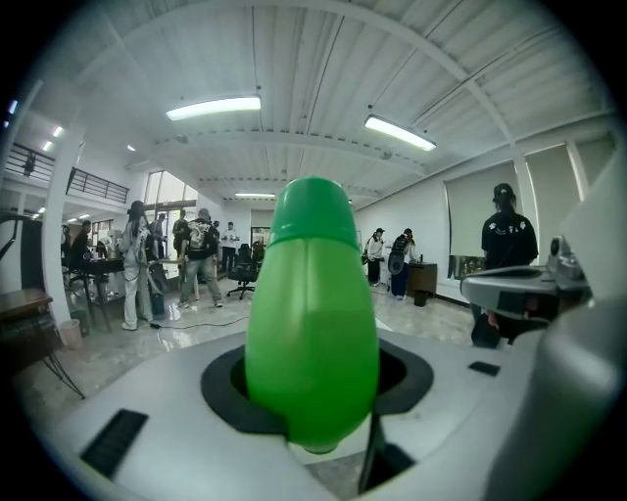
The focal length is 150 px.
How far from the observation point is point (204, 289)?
3105mm

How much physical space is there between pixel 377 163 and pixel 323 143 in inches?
57.09

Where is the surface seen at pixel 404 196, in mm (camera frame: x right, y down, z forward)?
(2535, -1548, 3697)

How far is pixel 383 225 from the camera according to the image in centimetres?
456.6

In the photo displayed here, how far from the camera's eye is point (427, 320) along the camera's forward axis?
1854 mm

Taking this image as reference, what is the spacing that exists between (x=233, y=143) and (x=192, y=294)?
10.578 feet

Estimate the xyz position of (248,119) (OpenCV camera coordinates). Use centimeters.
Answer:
(-102.1, -200.9, 170.9)

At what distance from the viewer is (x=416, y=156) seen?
7.776ft

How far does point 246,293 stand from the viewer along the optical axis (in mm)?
3141

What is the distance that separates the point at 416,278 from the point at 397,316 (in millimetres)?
1321

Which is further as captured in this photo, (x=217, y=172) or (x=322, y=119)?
(x=217, y=172)

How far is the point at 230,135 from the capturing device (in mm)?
1914

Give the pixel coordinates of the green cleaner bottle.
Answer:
(312, 314)

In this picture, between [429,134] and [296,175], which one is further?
[296,175]

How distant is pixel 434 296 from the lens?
9.133 ft

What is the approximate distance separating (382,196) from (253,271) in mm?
4258

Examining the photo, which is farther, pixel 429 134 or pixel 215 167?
pixel 215 167

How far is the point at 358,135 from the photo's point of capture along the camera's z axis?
6.882ft
